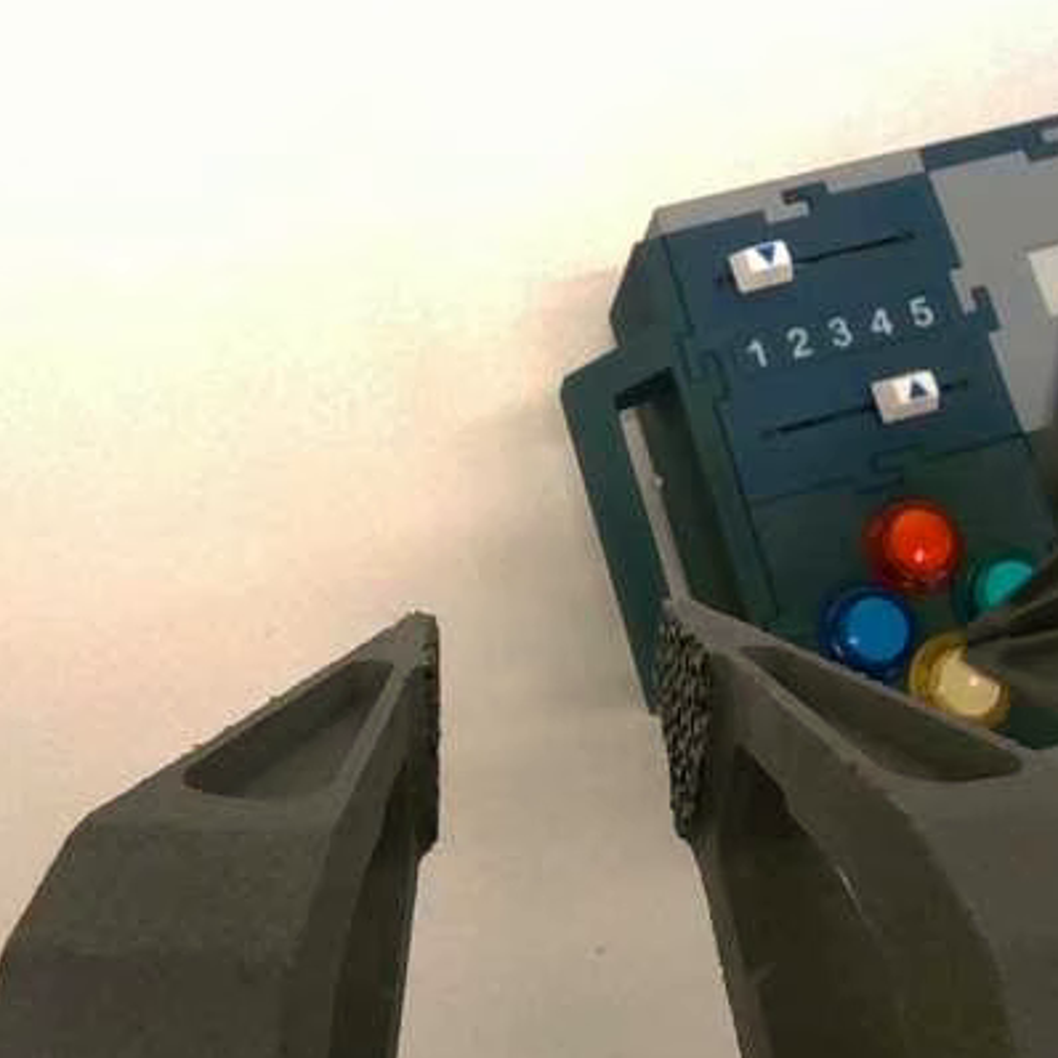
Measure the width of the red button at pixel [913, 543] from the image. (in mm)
Around 29 millimetres across.
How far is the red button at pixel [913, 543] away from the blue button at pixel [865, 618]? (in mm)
It's about 29 millimetres.
